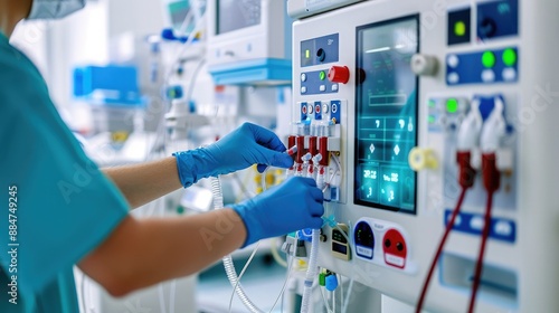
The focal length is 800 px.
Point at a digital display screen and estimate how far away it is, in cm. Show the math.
Location: (386, 114)
Endpoints: (384, 208), (390, 20)
Apparent span = √((390 - 384)² + (208 - 20)²) = 188 px
Actual span ≈ 29.6 cm
Distance = focal length · actual span / apparent span = 800 · 29.6 / 188 = 126.0 cm
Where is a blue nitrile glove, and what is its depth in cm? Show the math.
Location: (233, 154)
Endpoints: (178, 167), (282, 143)
Apparent span = √((282 - 178)² + (167 - 143)²) = 107 px
Actual span ≈ 19.5 cm
Distance = focal length · actual span / apparent span = 800 · 19.5 / 107 = 145.8 cm
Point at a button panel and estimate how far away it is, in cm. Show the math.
Location: (477, 225)
Endpoints: (445, 217), (515, 233)
Apparent span = √((515 - 445)² + (233 - 217)²) = 72 px
Actual span ≈ 9.8 cm
Distance = focal length · actual span / apparent span = 800 · 9.8 / 72 = 108.9 cm
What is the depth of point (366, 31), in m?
1.280
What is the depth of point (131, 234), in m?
1.085
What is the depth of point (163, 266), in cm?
109.3
